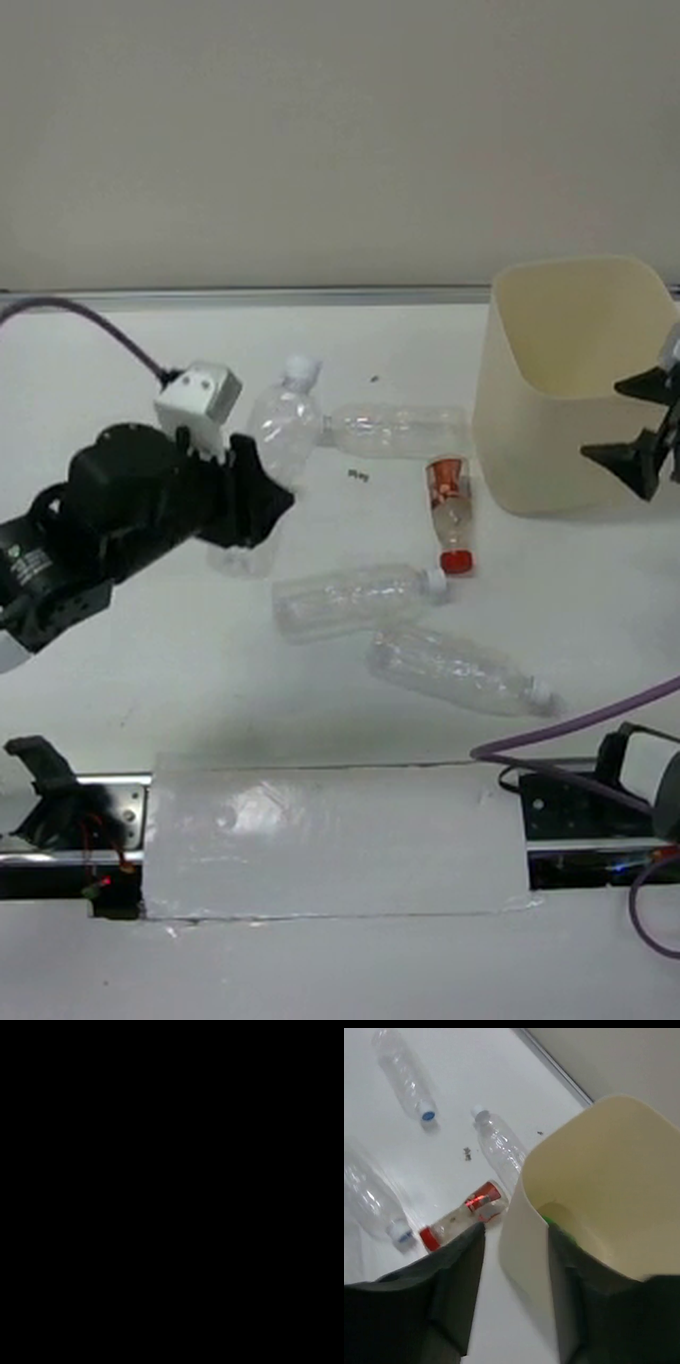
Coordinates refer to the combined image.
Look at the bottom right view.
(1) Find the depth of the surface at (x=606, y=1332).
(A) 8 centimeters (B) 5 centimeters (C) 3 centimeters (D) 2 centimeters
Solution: (B)
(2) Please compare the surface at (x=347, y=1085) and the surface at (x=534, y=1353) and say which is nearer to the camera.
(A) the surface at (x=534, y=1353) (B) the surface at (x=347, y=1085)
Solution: (A)
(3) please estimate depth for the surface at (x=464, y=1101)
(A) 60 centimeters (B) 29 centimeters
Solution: (A)
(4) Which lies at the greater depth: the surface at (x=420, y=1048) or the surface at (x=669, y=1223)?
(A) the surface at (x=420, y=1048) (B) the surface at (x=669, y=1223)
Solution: (A)
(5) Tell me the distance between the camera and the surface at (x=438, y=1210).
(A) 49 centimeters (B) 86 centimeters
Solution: (A)
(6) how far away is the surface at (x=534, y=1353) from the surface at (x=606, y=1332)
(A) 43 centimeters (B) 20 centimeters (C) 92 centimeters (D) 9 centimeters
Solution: (A)
